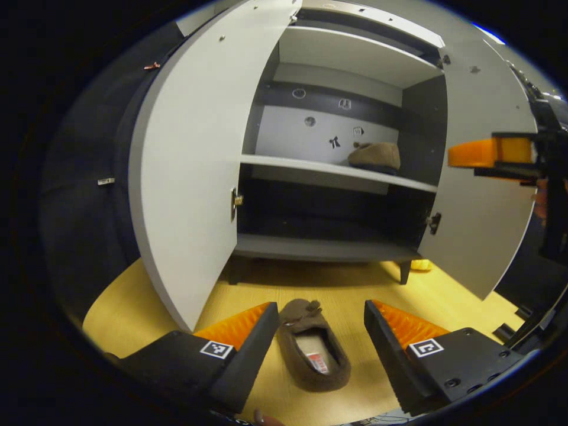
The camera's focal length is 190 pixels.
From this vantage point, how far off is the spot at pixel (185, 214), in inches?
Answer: 7.1 inches or so.
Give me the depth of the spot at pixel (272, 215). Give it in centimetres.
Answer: 58.8 centimetres.
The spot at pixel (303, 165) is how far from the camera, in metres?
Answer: Maybe 0.341 metres.
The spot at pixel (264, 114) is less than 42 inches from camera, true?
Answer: yes
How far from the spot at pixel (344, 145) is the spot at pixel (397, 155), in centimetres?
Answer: I get 26.5 centimetres.
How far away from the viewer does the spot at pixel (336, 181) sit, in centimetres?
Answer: Its depth is about 60.9 centimetres.
